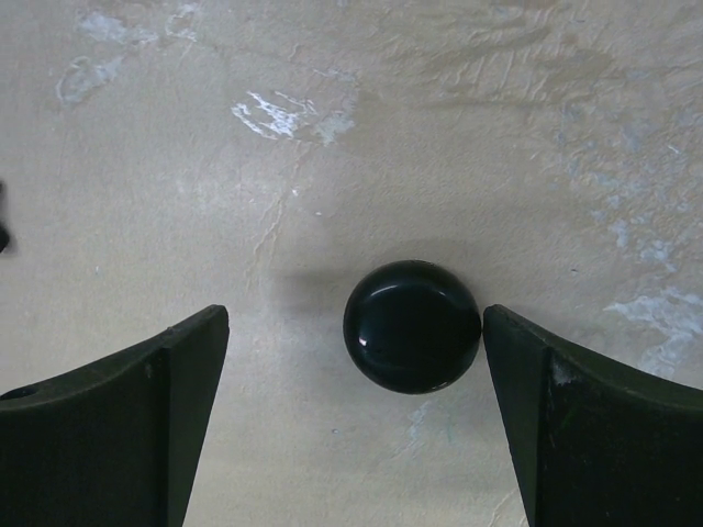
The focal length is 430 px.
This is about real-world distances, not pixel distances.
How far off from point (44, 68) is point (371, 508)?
229 mm

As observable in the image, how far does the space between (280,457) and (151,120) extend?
0.501 ft

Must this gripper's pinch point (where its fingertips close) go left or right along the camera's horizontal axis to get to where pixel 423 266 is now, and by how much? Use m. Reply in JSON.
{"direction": "right", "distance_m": 0.024}

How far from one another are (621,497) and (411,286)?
8.4 centimetres

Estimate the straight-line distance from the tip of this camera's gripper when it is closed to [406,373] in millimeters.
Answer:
28

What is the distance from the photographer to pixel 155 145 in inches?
6.58

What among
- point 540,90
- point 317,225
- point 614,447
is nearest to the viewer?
point 614,447

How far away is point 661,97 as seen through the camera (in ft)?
0.444

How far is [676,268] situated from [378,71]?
123mm

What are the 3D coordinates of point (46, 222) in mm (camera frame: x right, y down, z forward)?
(-135, -20, 184)

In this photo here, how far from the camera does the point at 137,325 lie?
0.190 metres

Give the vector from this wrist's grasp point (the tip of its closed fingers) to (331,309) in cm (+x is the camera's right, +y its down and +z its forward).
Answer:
(-1.0, 0.0, 2.3)

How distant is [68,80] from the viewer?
166 millimetres

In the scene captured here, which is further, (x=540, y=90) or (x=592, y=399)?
(x=540, y=90)

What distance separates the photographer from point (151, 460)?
0.095 metres

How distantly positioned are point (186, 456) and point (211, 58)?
0.437ft

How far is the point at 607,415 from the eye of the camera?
7.6cm

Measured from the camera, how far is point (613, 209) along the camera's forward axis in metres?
0.146

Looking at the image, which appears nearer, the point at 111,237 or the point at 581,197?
the point at 581,197

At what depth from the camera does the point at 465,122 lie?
0.482 feet

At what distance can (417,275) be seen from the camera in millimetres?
147

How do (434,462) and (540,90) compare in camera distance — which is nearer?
(540,90)

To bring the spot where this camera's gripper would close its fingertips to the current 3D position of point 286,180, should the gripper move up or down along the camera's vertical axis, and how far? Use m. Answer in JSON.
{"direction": "up", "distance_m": 0.049}

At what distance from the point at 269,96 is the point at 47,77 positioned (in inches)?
3.61

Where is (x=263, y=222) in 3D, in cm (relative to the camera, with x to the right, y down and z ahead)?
(-3.7, -1.8, 16.8)

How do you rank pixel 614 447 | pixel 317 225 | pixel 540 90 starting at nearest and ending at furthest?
1. pixel 614 447
2. pixel 540 90
3. pixel 317 225

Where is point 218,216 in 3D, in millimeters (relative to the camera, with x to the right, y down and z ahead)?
(-56, -21, 170)
